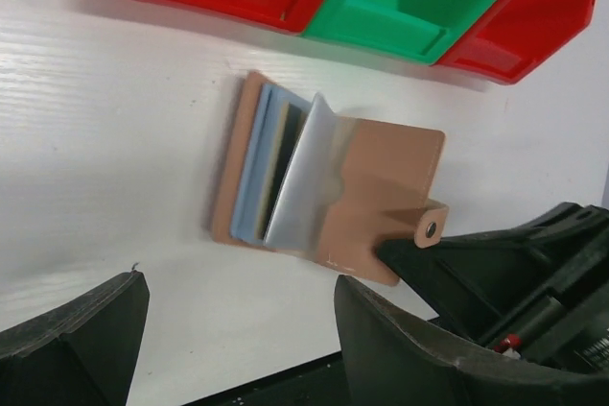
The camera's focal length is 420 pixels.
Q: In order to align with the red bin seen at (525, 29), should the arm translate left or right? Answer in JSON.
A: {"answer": "right"}
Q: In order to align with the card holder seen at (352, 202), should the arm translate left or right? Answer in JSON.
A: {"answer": "right"}
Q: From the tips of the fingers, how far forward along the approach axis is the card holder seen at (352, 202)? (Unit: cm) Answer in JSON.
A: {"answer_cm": 11}
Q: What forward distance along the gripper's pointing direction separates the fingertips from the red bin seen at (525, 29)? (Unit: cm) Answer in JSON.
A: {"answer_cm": 26}
